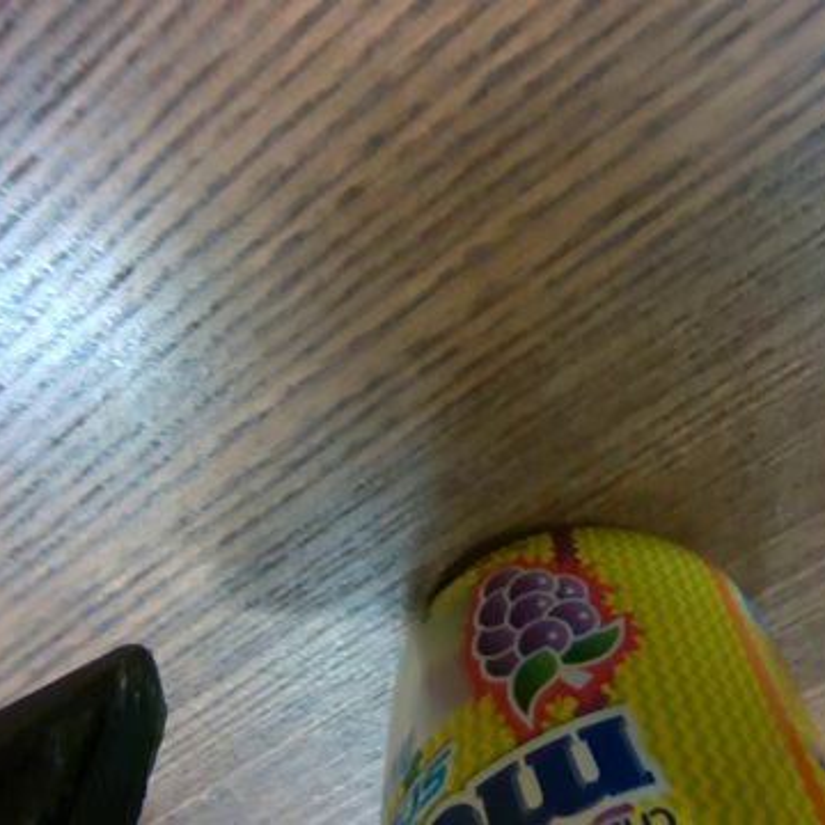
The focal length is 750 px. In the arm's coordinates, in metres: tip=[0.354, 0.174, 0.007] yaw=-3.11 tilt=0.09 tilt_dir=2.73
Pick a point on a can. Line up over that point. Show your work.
Can: at (601, 709)
Where the gripper would land: (509, 582)
Offset right in the image ≈ 0.008 m
Offset up in the image ≈ 0.009 m, ignoring height (the point only appears below the landing spot because of the viewpoint)
Image right, in the arm's axes = (cos(yaw), sin(yaw)) = (cos(-3.11), sin(-3.11)) = (-1.000, -0.032)
Image up, in the arm's axes = (-sin(yaw), cos(yaw)) = (0.032, -1.000)
Move = offset right × image right + offset up × image up = 0.008 × (-1.000, -0.032) + 0.009 × (0.032, -1.000) = (-0.008, -0.009) m
Goal = tip + move = (0.354, 0.174) + (-0.008, -0.009) = (0.346, 0.165) m
Length of the move = √((-0.008)² + (-0.009)²) = 0.012 m
Lined up to begin with (within 0.02 m)? 0.012 < 0.02, so yes
